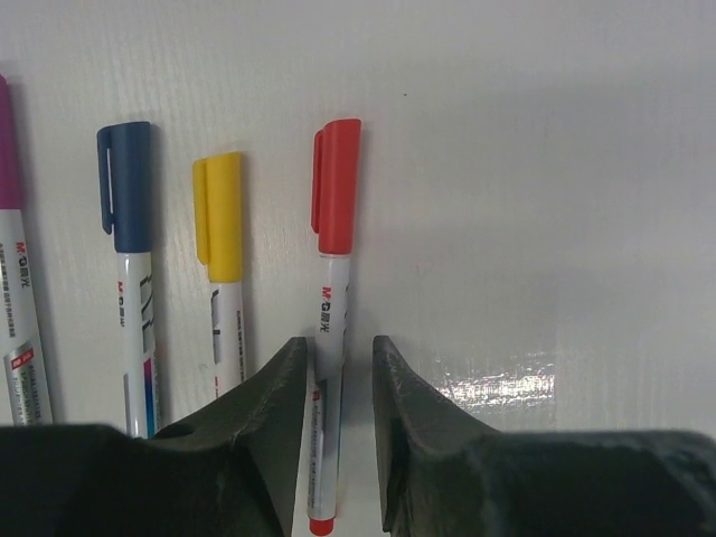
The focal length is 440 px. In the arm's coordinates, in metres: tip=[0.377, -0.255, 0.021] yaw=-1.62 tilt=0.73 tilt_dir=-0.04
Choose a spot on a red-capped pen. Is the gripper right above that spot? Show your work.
Red-capped pen: at (333, 280)
Going straight down, the gripper lands at: (339, 345)
Error right in the picture: about -0.001 m
Error up in the picture: about 0.023 m
Picture right, in the arm's axes = (cos(yaw), sin(yaw)) = (cos(-1.62), sin(-1.62)) = (-0.049, -0.999)
Picture up, in the arm's axes = (-sin(yaw), cos(yaw)) = (0.999, -0.049)
Move = error right * picture right + error up * picture up = -0.001 * (-0.049, -0.999) + 0.023 * (0.999, -0.049) = (0.023, 0.000) m
New position = tip + move = (0.377, -0.255) + (0.023, 0.000) = (0.400, -0.255) m
Distance to move = sqrt(0.023^2 + 0.000^2) = 0.023 m
Lined up (within 0.02 m)? 0.023 >= 0.02, so no
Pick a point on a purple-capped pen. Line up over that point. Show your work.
Purple-capped pen: at (9, 224)
Going straight down, the gripper lands at: (339, 345)
Error right in the picture: about -0.106 m
Error up in the picture: about 0.041 m
Picture right, in the arm's axes = (cos(yaw), sin(yaw)) = (cos(-1.62), sin(-1.62)) = (-0.049, -0.999)
Picture up, in the arm's axes = (-sin(yaw), cos(yaw)) = (0.999, -0.049)
Move = error right * picture right + error up * picture up = -0.106 * (-0.049, -0.999) + 0.041 * (0.999, -0.049) = (0.046, 0.104) m
New position = tip + move = (0.377, -0.255) + (0.046, 0.104) = (0.423, -0.151) m
Distance to move = sqrt(0.046^2 + 0.104^2) = 0.114 m
Lined up before the move (within 0.02 m)? 0.114 >= 0.02, so no
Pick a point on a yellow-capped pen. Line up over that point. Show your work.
Yellow-capped pen: at (220, 224)
Going straight down, the gripper lands at: (339, 345)
Error right in the picture: about -0.036 m
Error up in the picture: about 0.041 m
Picture right, in the arm's axes = (cos(yaw), sin(yaw)) = (cos(-1.62), sin(-1.62)) = (-0.049, -0.999)
Picture up, in the arm's axes = (-sin(yaw), cos(yaw)) = (0.999, -0.049)
Move = error right * picture right + error up * picture up = -0.036 * (-0.049, -0.999) + 0.041 * (0.999, -0.049) = (0.043, 0.034) m
New position = tip + move = (0.377, -0.255) + (0.043, 0.034) = (0.420, -0.221) m
Distance to move = sqrt(0.043^2 + 0.034^2) = 0.055 m
Lined up before the move (within 0.02 m)? 0.055 >= 0.02, so no
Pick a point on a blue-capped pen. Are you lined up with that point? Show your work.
Blue-capped pen: at (132, 224)
Going straight down, the gripper lands at: (339, 345)
Error right in the picture: about -0.064 m
Error up in the picture: about 0.041 m
Picture right, in the arm's axes = (cos(yaw), sin(yaw)) = (cos(-1.62), sin(-1.62)) = (-0.049, -0.999)
Picture up, in the arm's axes = (-sin(yaw), cos(yaw)) = (0.999, -0.049)
Move = error right * picture right + error up * picture up = -0.064 * (-0.049, -0.999) + 0.041 * (0.999, -0.049) = (0.044, 0.062) m
New position = tip + move = (0.377, -0.255) + (0.044, 0.062) = (0.421, -0.193) m
Distance to move = sqrt(0.044^2 + 0.062^2) = 0.076 m
Lined up (within 0.02 m)? 0.076 >= 0.02, so no
